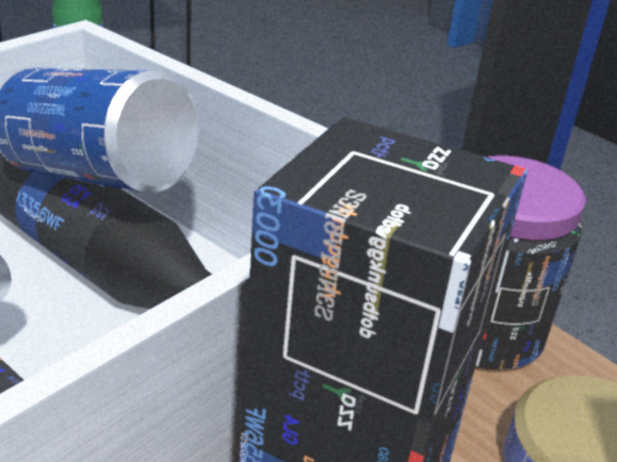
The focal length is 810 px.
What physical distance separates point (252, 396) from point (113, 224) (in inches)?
7.78

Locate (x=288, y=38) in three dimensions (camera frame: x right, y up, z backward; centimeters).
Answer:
(-7.3, 68.8, -291.1)

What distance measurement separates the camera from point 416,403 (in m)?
0.28

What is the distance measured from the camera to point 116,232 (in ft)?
1.56

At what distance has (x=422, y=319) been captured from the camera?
0.26m

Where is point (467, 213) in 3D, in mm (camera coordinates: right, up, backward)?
(51, 6, -267)

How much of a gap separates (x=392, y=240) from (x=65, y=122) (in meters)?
0.25

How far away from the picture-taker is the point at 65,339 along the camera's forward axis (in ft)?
1.56

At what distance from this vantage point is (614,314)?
1728 millimetres

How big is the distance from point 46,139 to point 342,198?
24.3 cm

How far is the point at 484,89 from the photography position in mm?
1679

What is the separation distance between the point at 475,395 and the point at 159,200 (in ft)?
0.87

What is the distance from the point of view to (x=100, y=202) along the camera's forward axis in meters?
0.49

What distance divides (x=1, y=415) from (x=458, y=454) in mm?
251

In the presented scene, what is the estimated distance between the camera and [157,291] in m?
0.47

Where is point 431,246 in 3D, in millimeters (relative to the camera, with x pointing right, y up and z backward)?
(37, -5, -250)

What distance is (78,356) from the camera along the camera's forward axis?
0.981ft
